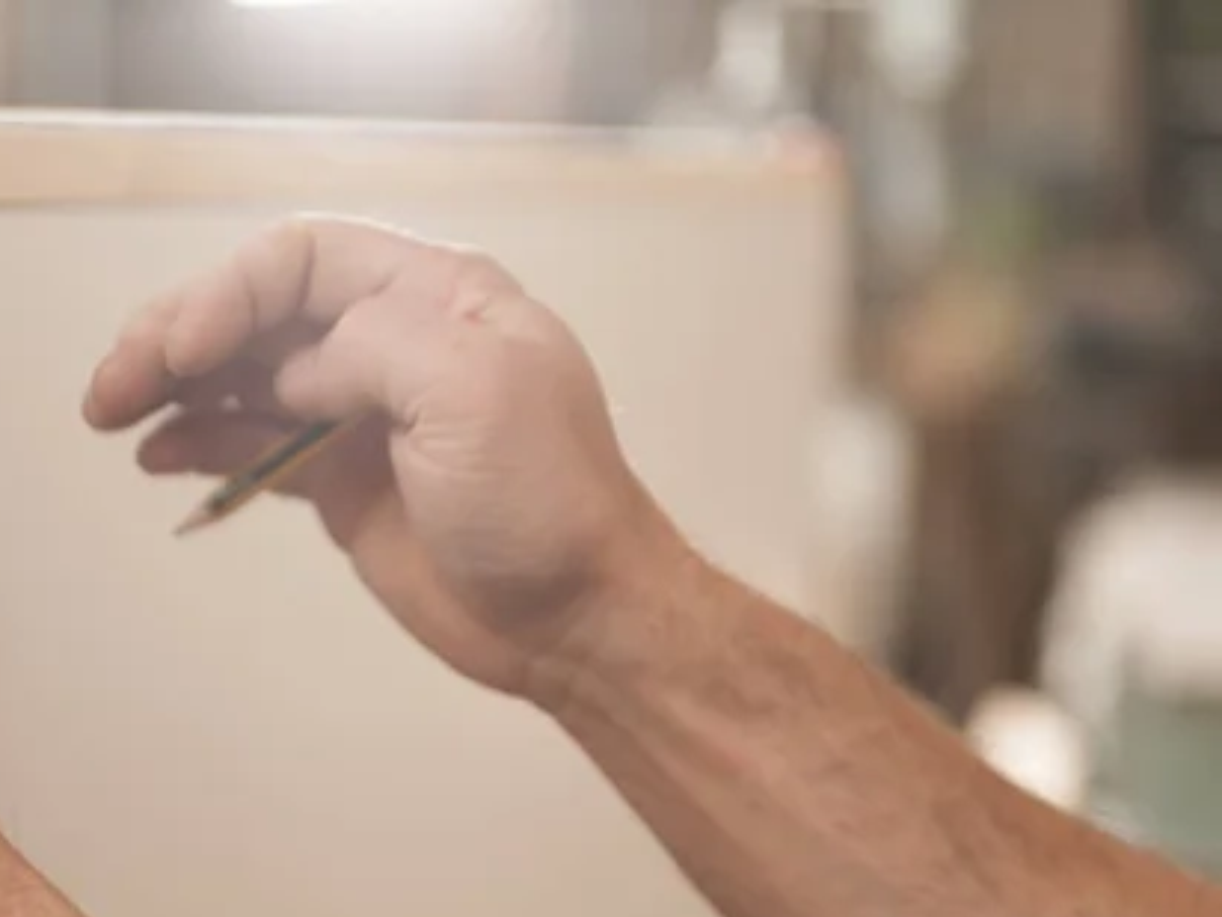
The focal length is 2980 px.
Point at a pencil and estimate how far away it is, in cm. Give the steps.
Pixel: (265, 473)
Edge pixels: (176, 532), (357, 419)
Span in the image = √((357 - 176)² + (532 - 419)²) = 213 px
True span ≈ 5.5 cm
Depth = focal length × true span / span in the image = 2980 × 5.5 / 213 = 76.9 cm
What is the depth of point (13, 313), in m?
0.718
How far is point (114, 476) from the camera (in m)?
0.758
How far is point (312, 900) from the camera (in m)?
0.851
